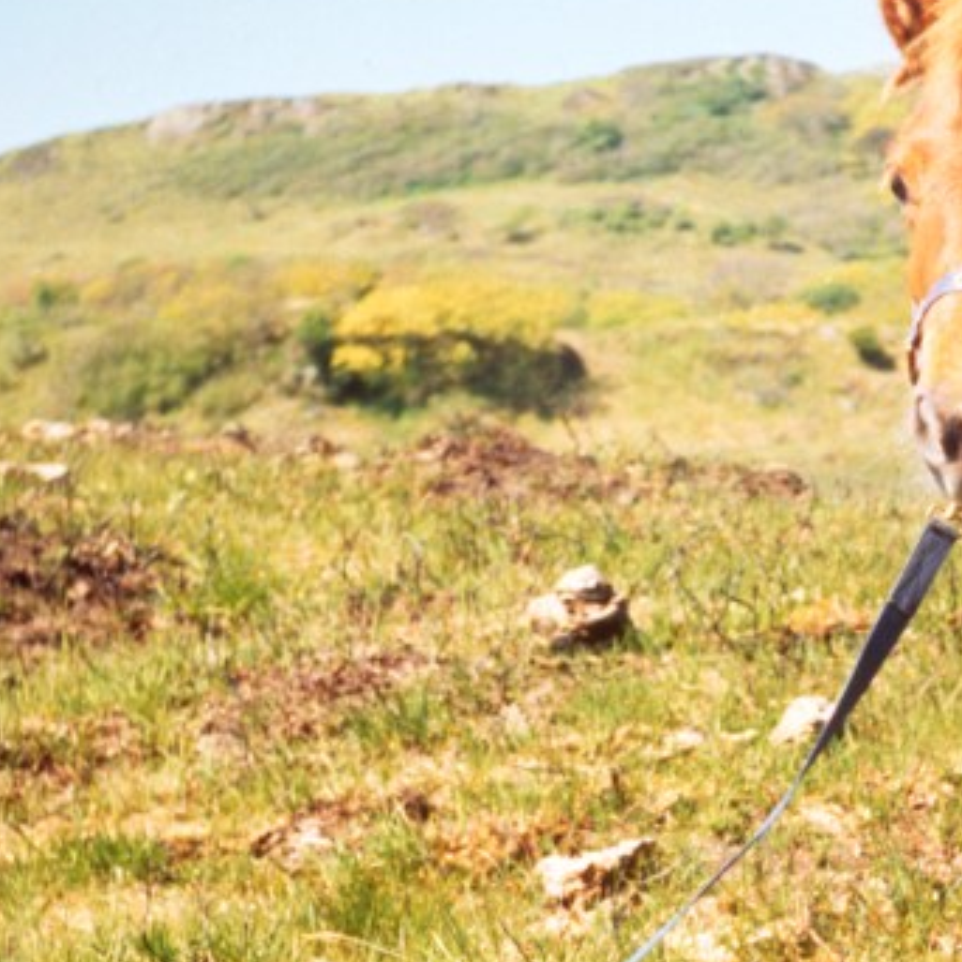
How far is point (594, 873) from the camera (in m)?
4.711
